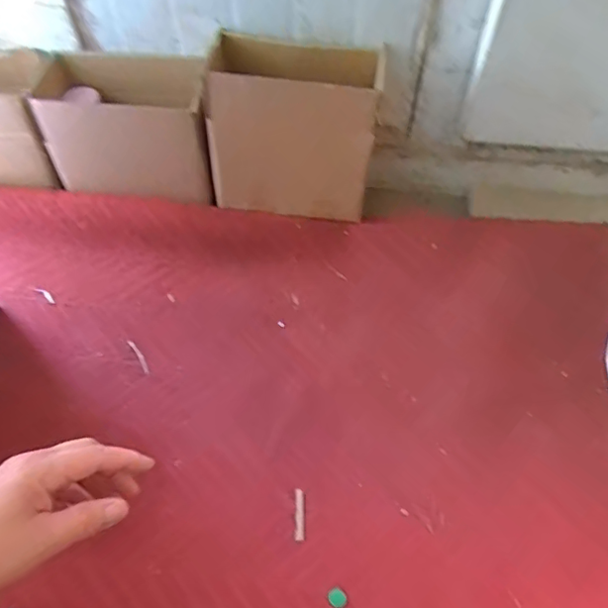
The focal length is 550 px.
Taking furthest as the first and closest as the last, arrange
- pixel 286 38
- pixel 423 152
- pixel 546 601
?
pixel 423 152
pixel 286 38
pixel 546 601

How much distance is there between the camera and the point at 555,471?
2.521 feet

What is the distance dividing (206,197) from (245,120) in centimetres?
16.7

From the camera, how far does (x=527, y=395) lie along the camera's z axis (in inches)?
33.24

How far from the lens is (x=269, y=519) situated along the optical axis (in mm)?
752

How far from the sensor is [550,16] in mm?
760

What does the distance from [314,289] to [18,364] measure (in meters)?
0.491

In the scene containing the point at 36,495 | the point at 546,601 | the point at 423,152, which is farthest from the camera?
the point at 423,152

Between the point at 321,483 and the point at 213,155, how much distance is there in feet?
1.825

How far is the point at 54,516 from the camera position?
1.125ft

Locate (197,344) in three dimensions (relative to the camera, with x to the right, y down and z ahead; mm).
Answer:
(-175, 66, 906)

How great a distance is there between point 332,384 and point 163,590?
36.7 centimetres

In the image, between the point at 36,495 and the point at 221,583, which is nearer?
the point at 36,495

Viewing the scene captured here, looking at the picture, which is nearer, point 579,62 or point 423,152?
point 579,62

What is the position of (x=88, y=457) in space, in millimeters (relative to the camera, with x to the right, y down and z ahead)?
(-142, 101, 361)

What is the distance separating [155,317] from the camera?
3.072ft

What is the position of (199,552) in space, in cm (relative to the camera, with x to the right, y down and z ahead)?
(-13.7, 32.5, 72.1)

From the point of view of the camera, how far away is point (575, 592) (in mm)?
687

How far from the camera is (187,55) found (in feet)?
3.135

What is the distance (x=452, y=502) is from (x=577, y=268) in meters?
0.455

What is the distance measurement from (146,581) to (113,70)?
829 mm

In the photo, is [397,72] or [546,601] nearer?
[546,601]

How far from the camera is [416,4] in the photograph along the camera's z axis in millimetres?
857
